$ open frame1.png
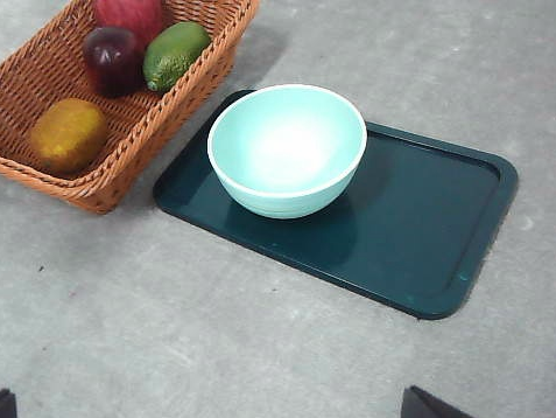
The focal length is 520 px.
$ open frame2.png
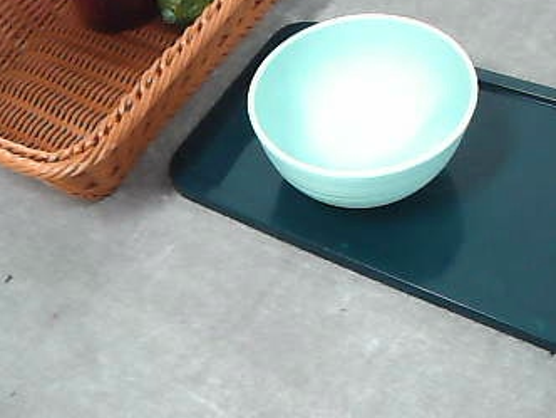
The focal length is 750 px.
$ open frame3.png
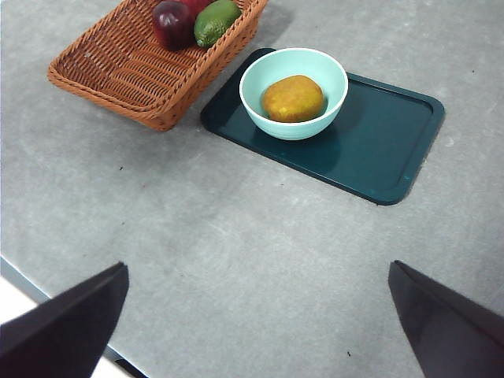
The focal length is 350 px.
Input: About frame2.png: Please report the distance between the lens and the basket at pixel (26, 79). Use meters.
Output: 0.52 m.
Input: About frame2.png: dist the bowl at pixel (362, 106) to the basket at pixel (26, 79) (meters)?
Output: It comes to 0.23 m.
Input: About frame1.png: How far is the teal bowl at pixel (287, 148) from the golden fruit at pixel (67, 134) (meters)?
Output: roughly 0.19 m
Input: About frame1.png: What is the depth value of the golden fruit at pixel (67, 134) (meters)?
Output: Estimated at 0.45 m.
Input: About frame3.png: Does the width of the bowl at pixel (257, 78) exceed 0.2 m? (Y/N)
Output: N
